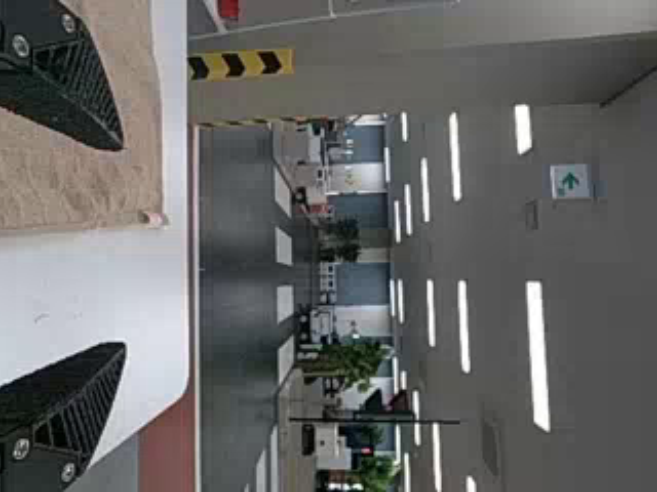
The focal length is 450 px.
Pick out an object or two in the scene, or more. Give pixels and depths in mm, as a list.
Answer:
- towel (37,173): 309 mm

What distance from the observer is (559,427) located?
3.665 metres

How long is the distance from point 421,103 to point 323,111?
0.616m

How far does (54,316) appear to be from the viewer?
338 mm

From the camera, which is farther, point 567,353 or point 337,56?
point 567,353

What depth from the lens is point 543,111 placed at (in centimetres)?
378.2

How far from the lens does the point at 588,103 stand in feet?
10.165

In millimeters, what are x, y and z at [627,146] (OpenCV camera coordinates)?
(1738, -583, 2726)

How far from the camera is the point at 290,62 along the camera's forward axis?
224.2 cm

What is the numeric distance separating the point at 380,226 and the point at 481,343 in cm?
445.7

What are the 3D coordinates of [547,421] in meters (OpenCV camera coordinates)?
(1.803, 1.458, 3.831)

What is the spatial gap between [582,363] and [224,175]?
10.500 feet

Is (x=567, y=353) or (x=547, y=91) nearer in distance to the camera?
(x=547, y=91)

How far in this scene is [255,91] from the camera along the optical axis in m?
2.520

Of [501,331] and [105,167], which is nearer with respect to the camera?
[105,167]

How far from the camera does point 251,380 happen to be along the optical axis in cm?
479.9

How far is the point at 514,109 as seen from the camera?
445.2 centimetres

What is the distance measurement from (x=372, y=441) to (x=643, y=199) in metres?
8.040
